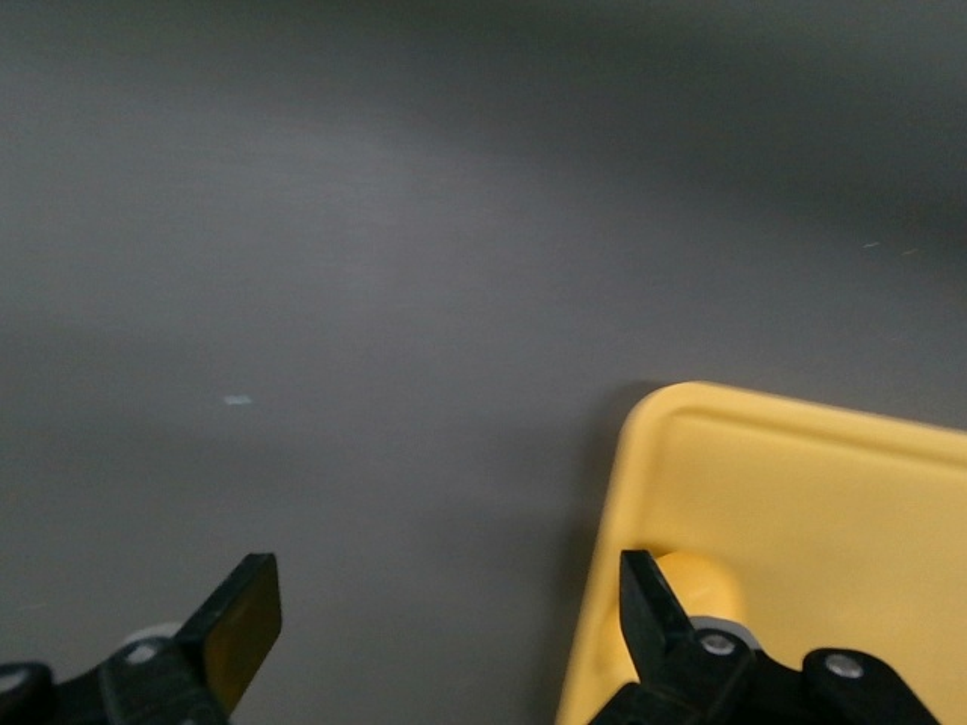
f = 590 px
(1) Please report the left/right offset of the potato near (706,580) from the gripper.
Solution: right 0.136 m
(2) What's the depth of the potato near (706,580) in this frame?
Solution: 0.337 m
